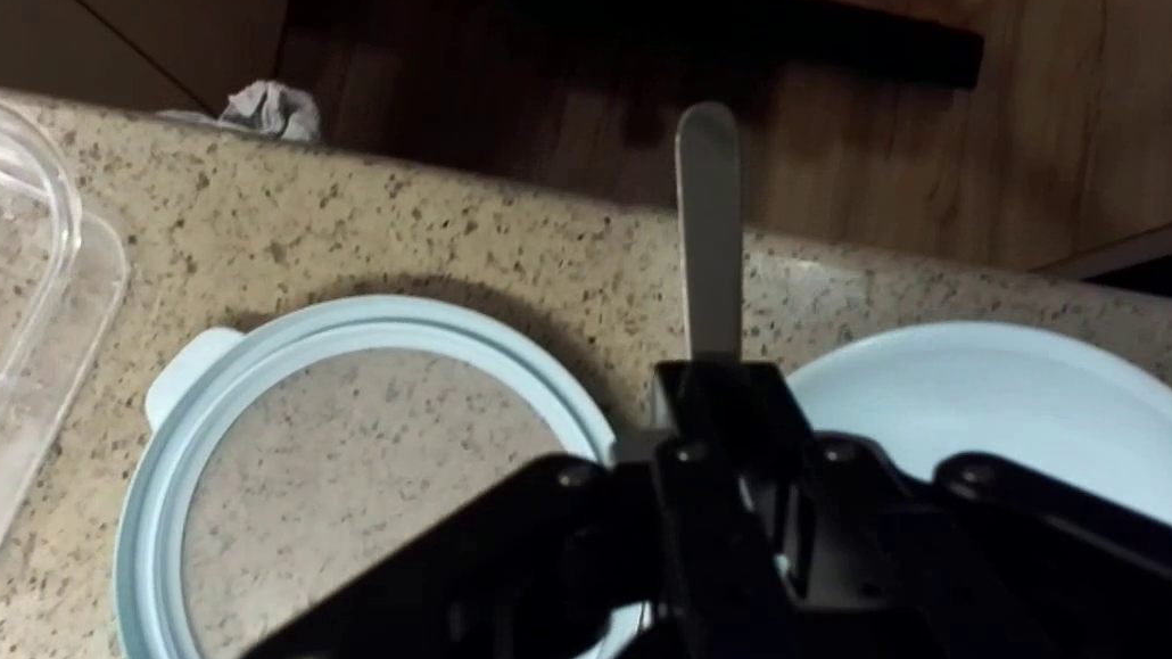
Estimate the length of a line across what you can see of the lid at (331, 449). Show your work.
True size ~ 16.6 cm
Endpoints: (119, 616), (495, 322)
Apparent size = sqrt((495 - 119)**2 + (616 - 322)**2) = 477 px
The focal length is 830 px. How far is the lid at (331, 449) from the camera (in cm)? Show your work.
Depth = focal length * true size / apparent size = 830 * 16.6 / 477 = 28.9 cm
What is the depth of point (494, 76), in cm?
117.4
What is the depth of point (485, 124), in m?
1.173
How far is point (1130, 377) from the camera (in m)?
0.231
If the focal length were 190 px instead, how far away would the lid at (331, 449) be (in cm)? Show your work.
Depth = focal length * true size / apparent size = 190 * 16.6 / 477 = 6.6 cm
